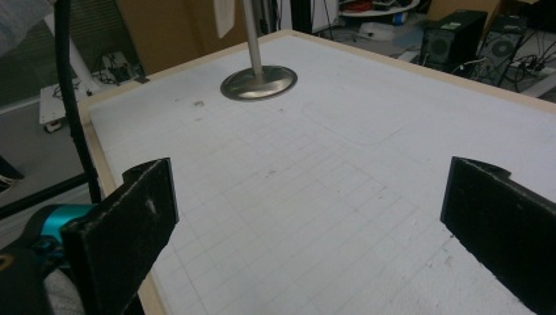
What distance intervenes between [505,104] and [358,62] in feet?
0.845

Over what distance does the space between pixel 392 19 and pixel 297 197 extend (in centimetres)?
311.3

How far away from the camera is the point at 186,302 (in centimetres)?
23.3

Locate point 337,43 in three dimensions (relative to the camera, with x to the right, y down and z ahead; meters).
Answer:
(0.140, -0.264, 0.657)

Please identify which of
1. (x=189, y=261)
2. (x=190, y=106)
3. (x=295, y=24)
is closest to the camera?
(x=189, y=261)

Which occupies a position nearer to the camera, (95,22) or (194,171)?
(194,171)

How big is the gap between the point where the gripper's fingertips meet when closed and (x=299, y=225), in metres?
0.174

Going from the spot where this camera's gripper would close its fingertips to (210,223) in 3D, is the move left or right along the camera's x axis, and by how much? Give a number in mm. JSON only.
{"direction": "left", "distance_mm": 78}

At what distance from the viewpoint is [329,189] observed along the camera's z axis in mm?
307

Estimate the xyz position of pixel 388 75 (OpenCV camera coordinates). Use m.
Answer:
(0.196, -0.145, 0.498)

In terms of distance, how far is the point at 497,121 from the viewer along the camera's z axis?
36.1cm

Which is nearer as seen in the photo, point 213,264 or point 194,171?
point 213,264

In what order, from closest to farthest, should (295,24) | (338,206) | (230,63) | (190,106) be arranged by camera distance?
(338,206), (190,106), (230,63), (295,24)

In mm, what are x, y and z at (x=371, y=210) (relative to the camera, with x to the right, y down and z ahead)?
(93, 51, 278)

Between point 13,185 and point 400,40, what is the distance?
2.933 meters

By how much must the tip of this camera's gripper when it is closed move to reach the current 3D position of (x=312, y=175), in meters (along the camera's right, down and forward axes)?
(0.032, 0.011, 0.216)

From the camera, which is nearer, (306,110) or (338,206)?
(338,206)

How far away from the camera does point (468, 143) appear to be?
1.095 ft

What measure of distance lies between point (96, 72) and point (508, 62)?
9.514 feet

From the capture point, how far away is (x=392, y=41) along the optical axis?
2.496m

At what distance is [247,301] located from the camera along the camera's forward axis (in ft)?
0.744

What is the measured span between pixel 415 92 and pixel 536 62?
5.982ft

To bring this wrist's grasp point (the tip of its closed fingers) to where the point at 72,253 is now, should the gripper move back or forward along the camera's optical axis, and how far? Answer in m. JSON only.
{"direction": "back", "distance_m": 0.060}

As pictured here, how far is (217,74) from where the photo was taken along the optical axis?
0.608 metres

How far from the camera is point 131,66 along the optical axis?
2.468 meters

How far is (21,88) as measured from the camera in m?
2.291

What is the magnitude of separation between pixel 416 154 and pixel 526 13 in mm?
2632
